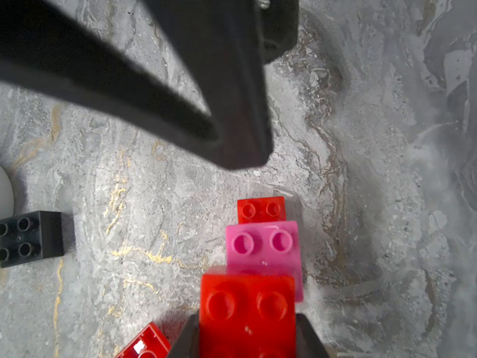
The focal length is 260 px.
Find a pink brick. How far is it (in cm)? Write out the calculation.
Location: (262, 245)
Endpoints: (227, 265), (300, 260)
Size in the image = √((300 - 227)² + (265 - 260)²) = 73 px
Actual size ≈ 3.0 cm
Depth = focal length × actual size / size in the image = 260 × 3.0 / 73 = 10.7 cm
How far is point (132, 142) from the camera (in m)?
0.204
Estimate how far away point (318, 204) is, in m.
0.189
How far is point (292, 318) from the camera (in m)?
0.084
